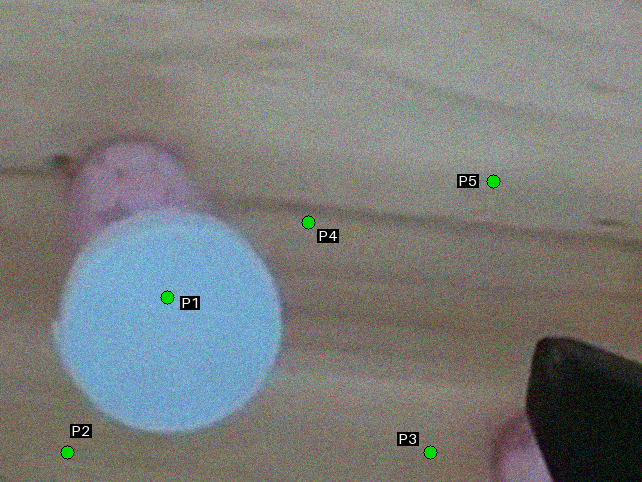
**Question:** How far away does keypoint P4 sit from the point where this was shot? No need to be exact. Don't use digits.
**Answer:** One hundred seventy-one millimetres.

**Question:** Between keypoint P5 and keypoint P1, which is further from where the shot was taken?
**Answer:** Keypoint P5.

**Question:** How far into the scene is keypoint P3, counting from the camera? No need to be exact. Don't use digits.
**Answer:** One hundred ninety-four millimetres.

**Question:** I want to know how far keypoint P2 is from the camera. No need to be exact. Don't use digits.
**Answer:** One hundred seventy millimetres.

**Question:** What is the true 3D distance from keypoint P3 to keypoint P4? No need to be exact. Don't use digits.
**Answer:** Fifty-seven millimetres.

